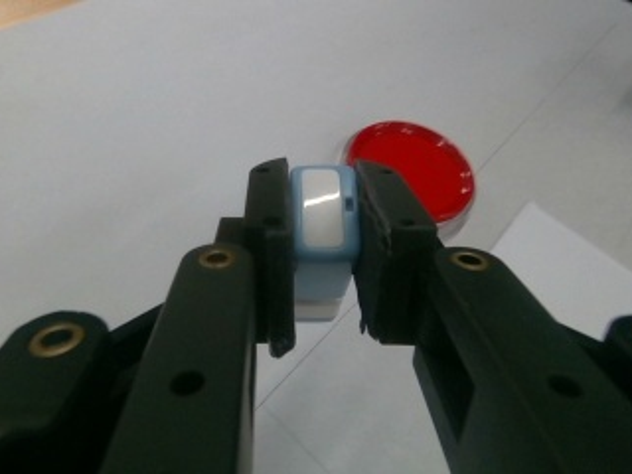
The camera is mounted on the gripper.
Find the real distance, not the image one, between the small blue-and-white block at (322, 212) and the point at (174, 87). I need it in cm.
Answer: about 21.2 centimetres
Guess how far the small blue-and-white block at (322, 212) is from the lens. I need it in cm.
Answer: about 10.4 centimetres
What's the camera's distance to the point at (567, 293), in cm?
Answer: about 24.1 centimetres
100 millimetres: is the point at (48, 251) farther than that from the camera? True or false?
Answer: true
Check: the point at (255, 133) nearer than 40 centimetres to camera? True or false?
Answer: true
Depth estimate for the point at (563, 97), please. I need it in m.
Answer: about 0.344 metres
